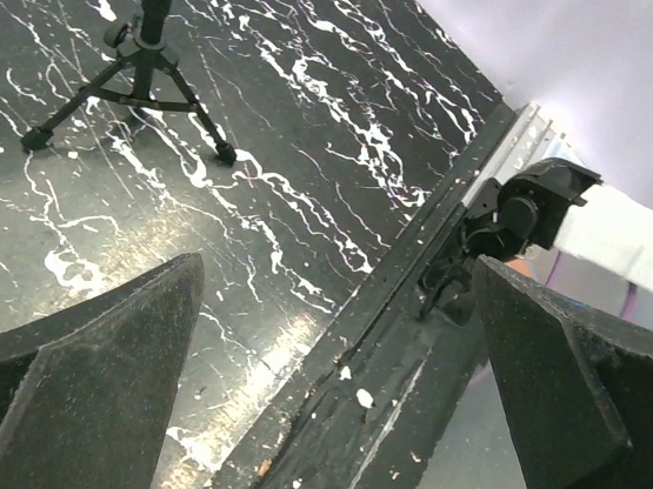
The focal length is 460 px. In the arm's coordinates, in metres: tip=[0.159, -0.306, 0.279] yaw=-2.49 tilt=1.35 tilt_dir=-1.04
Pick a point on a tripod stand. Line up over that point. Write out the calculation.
Tripod stand: pixel (138, 42)
Going straight down, the gripper lands at: (182, 362)
Gap right in the image ≈ -0.081 m
Gap up in the image ≈ 0.202 m
Image right, in the arm's axes = (cos(yaw), sin(yaw)) = (cos(-2.49), sin(-2.49)) = (-0.795, -0.606)
Image up, in the arm's axes = (-sin(yaw), cos(yaw)) = (0.606, -0.795)
Move = gap right * image right + gap up * image up = -0.081 * (-0.795, -0.606) + 0.202 * (0.606, -0.795) = (0.187, -0.112) m
Goal = tip + move = (0.159, -0.306) + (0.187, -0.112) = (0.346, -0.418) m
Length of the move = sqrt(0.187^2 + (-0.112)^2) = 0.218 m
Lined up before moving (within 0.02 m)? 0.218 >= 0.02, so no
